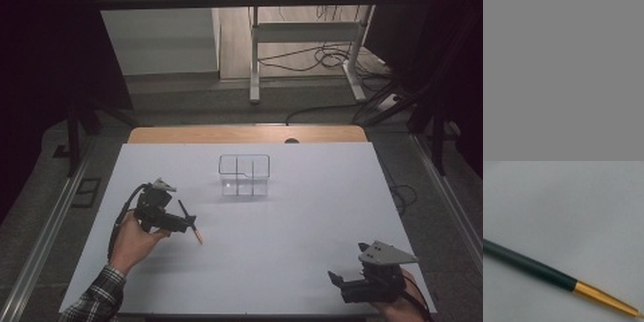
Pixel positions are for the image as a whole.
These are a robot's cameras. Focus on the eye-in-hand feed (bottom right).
Relative to the camera, the dark pen @ 493,251 sits at a depth of 161 mm.
Relative to the camera, the point at 579,231 sits at a depth of 180 mm.
Relative to the camera, the point at 559,164 sits at a depth of 190 mm.
Relative to the camera, the point at 586,209 sits at a depth of 185 mm.
Relative to the camera, the point at 579,264 sits at a depth of 174 mm.
Relative to the camera, the point at 566,216 sits at a depth of 181 mm.
The depth of the point at 643,250 is 186 mm.
The camera is separated from the point at 607,238 by 183 mm.
